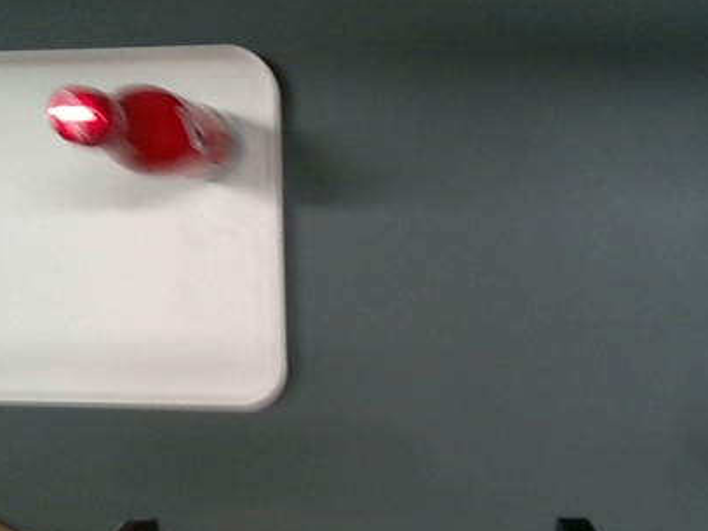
What's the grasp width for the red cap at [84, 114]? (Unit: cm) Say it as you would aloud.
Answer: four centimetres
Depth estimate for the bottle at [150, 131], please. (Unit: cm) Say it as you would aloud.
Answer: thirty-eight centimetres
Please compute the straight-line distance between the red cap at [84, 114] and the bottle at [150, 131]. (Unit: cm) Say it as you would aloud.
Answer: four centimetres
